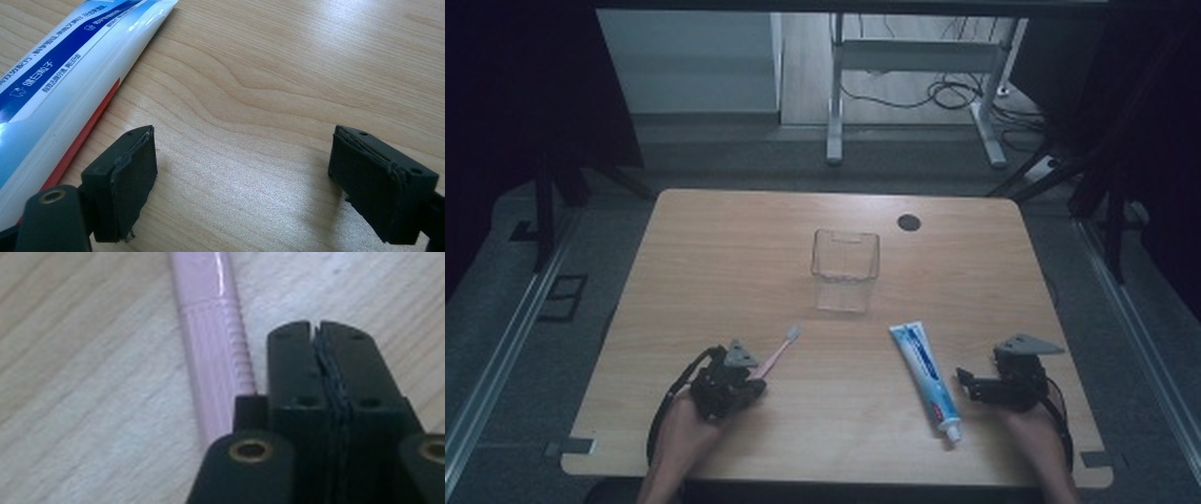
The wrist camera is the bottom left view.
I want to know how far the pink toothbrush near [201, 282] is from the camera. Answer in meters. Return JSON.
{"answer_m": 0.120}

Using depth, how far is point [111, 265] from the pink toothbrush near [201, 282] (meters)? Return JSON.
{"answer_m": 0.021}

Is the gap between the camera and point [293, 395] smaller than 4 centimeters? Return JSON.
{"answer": false}

